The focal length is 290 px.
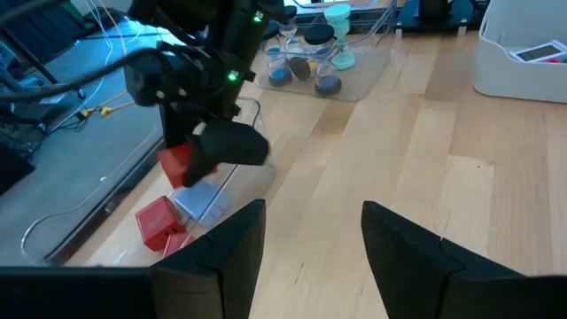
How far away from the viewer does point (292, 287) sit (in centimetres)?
29.4

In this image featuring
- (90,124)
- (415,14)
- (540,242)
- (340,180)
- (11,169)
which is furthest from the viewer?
(90,124)

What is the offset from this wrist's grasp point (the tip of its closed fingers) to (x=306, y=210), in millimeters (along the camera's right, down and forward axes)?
(15, 40, 242)

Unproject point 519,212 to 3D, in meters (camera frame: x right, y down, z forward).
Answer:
(0.234, 0.050, 0.284)

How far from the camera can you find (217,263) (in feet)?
0.198

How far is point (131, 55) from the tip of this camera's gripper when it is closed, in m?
0.217

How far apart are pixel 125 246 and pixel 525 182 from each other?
492 millimetres

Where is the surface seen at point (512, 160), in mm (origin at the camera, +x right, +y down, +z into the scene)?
(258, -2, 323)

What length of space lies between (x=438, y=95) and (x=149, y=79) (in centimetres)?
39.1

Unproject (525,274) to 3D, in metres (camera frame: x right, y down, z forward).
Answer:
(0.210, 0.098, 0.249)

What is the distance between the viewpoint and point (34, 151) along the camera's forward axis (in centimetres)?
259.0

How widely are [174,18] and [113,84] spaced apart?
11.466 ft

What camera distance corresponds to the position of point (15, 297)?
1.42 inches

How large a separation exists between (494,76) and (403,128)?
0.130m

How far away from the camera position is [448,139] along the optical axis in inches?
14.45

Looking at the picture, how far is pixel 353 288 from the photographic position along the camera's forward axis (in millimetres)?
278

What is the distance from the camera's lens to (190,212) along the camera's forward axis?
36.2 cm

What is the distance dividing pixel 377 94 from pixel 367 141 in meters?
0.107

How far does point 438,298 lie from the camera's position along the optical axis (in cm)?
6.0

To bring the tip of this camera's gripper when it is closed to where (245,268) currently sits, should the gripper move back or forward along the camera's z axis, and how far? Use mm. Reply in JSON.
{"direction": "back", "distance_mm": 33}

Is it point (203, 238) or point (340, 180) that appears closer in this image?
point (203, 238)

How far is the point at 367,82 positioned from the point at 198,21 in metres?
0.318

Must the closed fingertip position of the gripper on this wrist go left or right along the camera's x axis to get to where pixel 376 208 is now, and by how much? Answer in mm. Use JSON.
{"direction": "right", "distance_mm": 20}

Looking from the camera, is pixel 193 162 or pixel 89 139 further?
pixel 89 139

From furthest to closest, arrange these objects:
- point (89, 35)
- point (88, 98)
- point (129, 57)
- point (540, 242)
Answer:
point (89, 35) > point (88, 98) > point (540, 242) > point (129, 57)

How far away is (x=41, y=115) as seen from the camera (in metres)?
2.821

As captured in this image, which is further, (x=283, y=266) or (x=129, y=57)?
(x=283, y=266)
